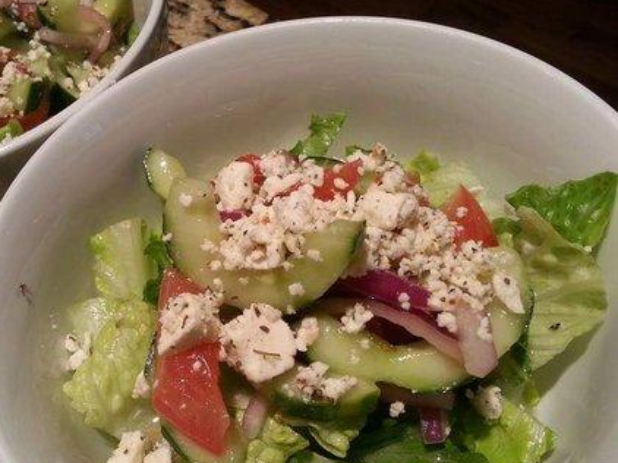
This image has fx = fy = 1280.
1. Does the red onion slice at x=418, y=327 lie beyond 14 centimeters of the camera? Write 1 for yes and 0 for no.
1
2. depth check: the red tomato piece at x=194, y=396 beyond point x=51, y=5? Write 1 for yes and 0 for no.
0
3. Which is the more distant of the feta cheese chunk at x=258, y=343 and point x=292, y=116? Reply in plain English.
For the feta cheese chunk at x=258, y=343 versus point x=292, y=116, the deeper object is point x=292, y=116.
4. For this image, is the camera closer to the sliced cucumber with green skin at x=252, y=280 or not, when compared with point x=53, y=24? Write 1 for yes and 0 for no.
1
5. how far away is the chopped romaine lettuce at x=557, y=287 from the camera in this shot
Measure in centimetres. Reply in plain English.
The chopped romaine lettuce at x=557, y=287 sits 34.2 centimeters from the camera.
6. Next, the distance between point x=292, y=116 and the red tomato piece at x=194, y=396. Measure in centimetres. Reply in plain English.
The distance from point x=292, y=116 to the red tomato piece at x=194, y=396 is 10.3 centimeters.
